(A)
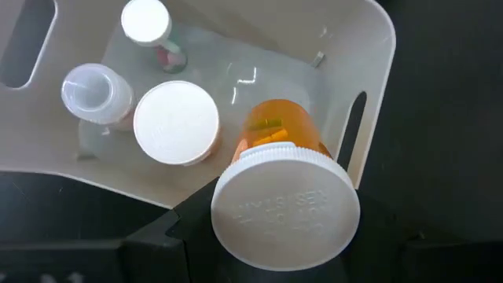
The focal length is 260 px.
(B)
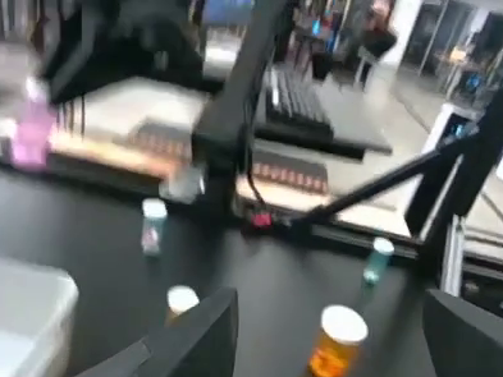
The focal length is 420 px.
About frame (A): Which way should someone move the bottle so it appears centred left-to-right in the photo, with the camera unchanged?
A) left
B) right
B
